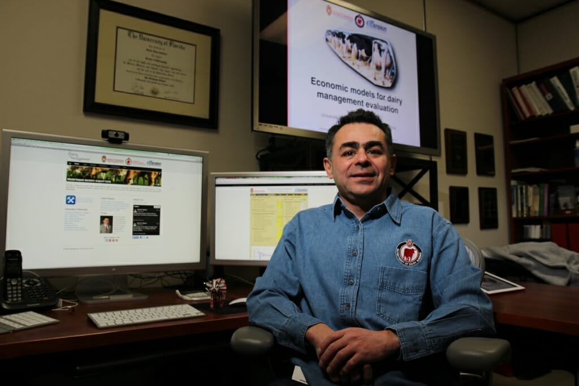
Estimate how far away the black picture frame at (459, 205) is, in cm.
280.9
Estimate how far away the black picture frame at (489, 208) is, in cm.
301.2
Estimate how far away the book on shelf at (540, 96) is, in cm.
302.0
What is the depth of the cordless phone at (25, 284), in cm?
112.1
